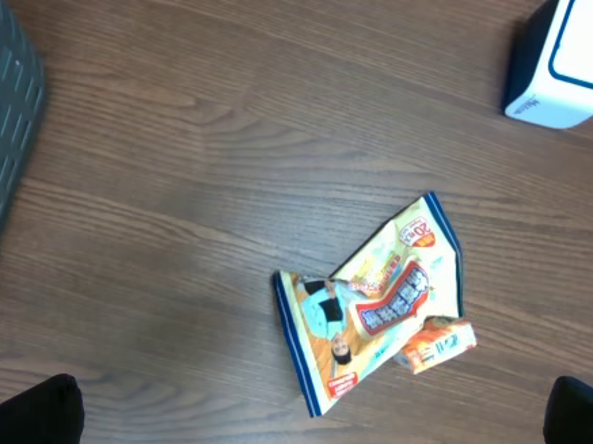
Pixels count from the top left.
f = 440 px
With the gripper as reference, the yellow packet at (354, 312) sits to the right.
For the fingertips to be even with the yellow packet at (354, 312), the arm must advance 27.8 cm.
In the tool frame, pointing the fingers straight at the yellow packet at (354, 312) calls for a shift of 4.5 cm right and 17.0 cm down.
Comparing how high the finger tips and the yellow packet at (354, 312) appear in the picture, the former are lower.
